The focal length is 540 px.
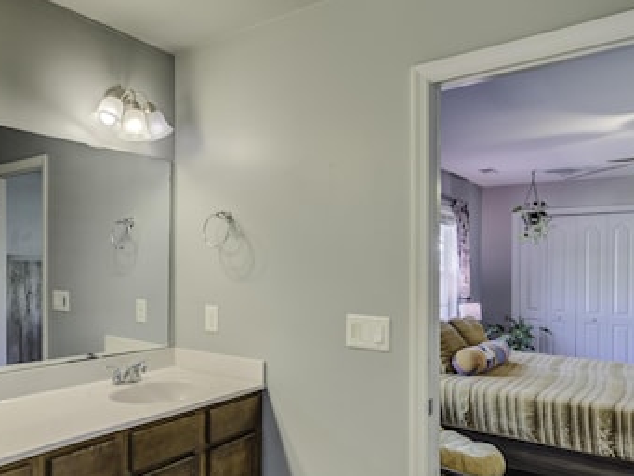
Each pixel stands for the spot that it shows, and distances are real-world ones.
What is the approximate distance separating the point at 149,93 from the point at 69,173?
57cm

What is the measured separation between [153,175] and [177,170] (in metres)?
0.12

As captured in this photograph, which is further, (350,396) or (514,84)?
(514,84)

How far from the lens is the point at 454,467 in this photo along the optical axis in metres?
2.61

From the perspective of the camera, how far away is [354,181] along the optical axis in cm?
208

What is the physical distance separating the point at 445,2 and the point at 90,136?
1.42 meters

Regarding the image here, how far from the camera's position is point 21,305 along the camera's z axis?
189 cm

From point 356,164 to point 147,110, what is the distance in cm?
95

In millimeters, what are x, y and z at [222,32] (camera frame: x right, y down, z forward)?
(-427, -889, 2368)

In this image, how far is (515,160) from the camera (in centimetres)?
560

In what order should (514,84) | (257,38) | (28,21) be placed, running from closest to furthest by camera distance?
(28,21)
(257,38)
(514,84)

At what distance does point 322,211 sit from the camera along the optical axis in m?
2.14

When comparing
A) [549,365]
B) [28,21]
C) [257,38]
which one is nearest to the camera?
[28,21]

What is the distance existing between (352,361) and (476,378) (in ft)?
7.53

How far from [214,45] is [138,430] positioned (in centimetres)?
170

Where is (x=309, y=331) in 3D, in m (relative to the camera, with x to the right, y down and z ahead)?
(-0.04, 0.38, 2.15)

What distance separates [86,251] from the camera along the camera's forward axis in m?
2.21

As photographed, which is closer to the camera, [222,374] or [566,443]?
[222,374]

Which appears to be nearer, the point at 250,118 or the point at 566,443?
the point at 250,118

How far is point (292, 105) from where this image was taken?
223 cm

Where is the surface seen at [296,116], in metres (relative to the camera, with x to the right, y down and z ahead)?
(-0.10, -0.48, 2.22)

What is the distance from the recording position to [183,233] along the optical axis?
2.49 metres

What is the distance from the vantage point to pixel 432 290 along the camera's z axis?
1948 millimetres
